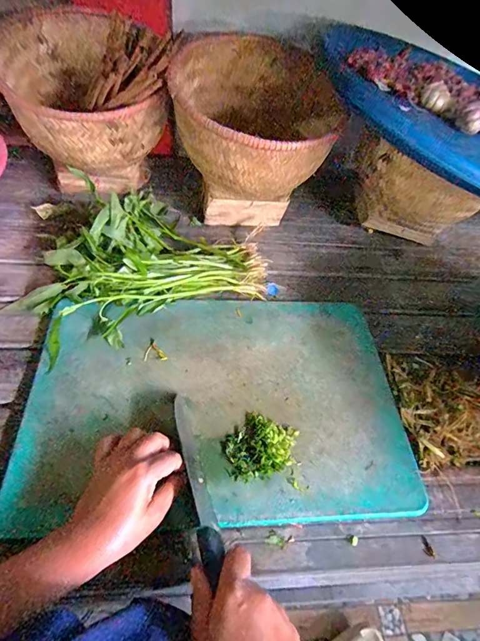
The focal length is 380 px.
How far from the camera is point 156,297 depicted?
21.00 inches

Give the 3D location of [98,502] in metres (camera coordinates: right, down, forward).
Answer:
(-0.125, 0.161, 0.335)

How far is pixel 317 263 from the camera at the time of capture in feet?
2.19

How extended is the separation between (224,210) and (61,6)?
0.42 meters

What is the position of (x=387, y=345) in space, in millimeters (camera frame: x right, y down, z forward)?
(219, 37, 563)

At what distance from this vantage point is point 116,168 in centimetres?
63.6

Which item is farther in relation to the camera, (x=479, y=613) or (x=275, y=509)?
(x=479, y=613)

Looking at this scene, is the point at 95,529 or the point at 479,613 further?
the point at 479,613

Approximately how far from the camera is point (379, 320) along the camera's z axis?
1.967 feet

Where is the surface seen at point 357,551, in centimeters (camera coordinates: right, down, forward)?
(12.1, 23.7, 39.2)

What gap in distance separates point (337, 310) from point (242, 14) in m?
0.64

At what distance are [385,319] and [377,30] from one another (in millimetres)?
600

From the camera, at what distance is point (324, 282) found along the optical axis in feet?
2.09

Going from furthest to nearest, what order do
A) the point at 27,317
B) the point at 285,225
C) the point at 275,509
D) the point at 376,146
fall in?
1. the point at 285,225
2. the point at 376,146
3. the point at 27,317
4. the point at 275,509

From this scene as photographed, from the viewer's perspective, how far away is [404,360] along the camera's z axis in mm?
545

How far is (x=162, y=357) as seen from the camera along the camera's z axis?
49.1cm

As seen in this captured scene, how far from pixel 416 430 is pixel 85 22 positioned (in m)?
0.84

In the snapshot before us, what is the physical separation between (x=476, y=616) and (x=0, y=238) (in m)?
1.57

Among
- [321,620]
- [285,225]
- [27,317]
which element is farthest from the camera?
[321,620]

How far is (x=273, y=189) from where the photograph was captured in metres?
0.57

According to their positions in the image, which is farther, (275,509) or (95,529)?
(275,509)

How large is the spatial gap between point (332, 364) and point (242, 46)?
542 millimetres

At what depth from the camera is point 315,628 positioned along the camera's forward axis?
1.09 metres
